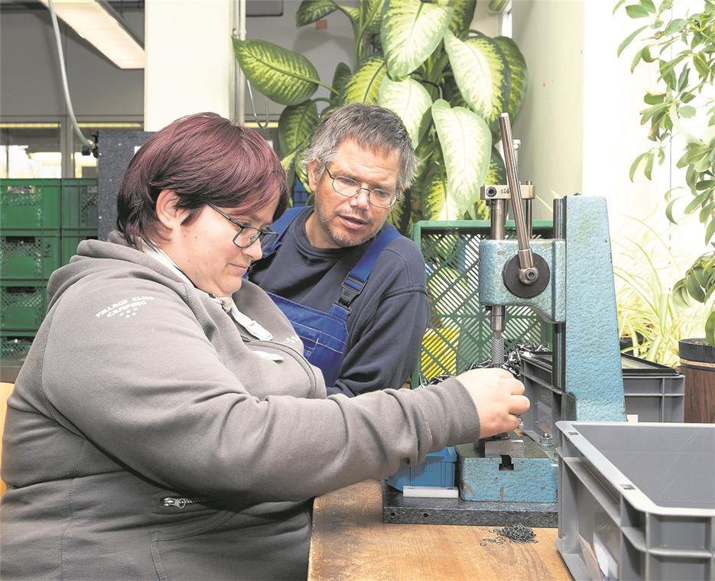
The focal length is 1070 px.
Could you tell me how long the blue arbor press is in the real world?
a) 80 cm b) 17 cm c) 48 cm d) 29 cm
c)
The length of the man's eyeglasses located at 355,189 is what?
a) 25 cm b) 14 cm
b)
What's the 3D distance the man with gray hair located at 352,254 to the man's eyeglasses located at 355,189?
a) 14 cm b) 9 cm
a)
